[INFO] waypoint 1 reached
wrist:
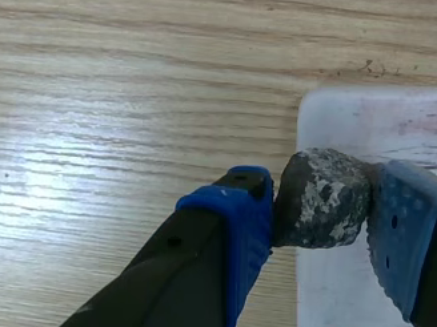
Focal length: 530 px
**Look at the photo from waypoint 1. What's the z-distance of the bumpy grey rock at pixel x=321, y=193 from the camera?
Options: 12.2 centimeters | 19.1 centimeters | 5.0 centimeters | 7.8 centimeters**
12.2 centimeters

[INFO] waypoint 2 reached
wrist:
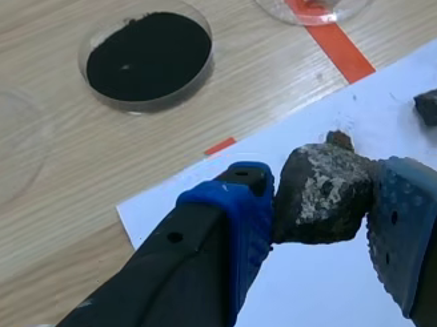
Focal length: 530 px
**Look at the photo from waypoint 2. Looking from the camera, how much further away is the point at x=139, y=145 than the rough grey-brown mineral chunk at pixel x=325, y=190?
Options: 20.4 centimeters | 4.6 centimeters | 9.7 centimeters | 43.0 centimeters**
20.4 centimeters

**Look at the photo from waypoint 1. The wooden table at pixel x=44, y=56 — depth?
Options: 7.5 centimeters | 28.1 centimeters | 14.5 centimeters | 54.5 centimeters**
14.5 centimeters

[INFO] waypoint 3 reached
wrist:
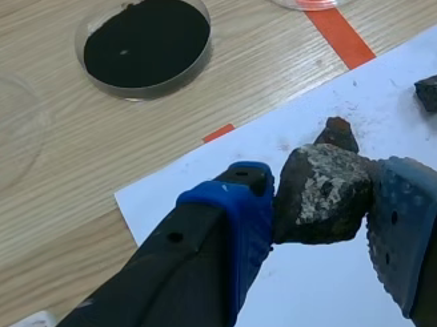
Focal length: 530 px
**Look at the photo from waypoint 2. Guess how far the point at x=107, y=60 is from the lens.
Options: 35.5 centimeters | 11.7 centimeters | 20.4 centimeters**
35.5 centimeters

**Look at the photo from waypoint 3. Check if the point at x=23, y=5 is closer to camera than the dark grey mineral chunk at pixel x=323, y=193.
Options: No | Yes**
No

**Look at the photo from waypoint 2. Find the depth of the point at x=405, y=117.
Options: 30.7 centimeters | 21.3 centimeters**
30.7 centimeters

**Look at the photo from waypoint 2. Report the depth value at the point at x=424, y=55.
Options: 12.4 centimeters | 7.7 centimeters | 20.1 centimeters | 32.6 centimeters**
32.6 centimeters

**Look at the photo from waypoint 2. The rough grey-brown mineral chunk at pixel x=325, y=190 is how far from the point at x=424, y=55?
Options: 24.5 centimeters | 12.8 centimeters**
24.5 centimeters

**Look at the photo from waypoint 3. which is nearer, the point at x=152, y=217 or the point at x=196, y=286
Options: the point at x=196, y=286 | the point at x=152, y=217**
the point at x=196, y=286

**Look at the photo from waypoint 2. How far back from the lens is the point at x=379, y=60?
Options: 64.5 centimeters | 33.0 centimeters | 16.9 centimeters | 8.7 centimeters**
33.0 centimeters

